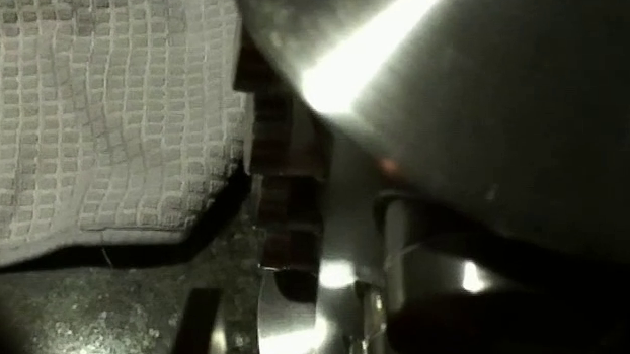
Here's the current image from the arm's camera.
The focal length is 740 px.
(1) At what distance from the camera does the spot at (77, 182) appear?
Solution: Somewhere near 19.1 in.
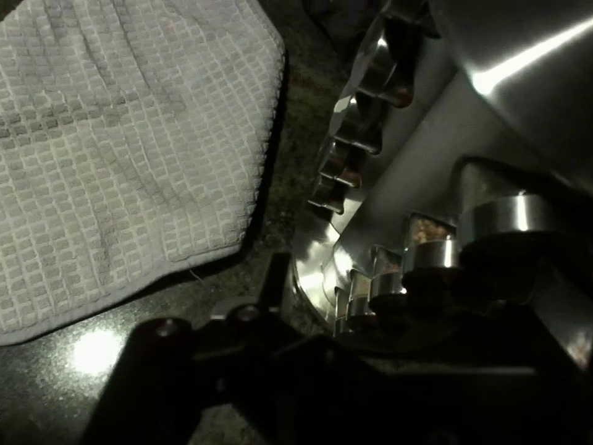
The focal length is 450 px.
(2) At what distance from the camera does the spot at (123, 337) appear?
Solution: Somewhere near 16.0 in.
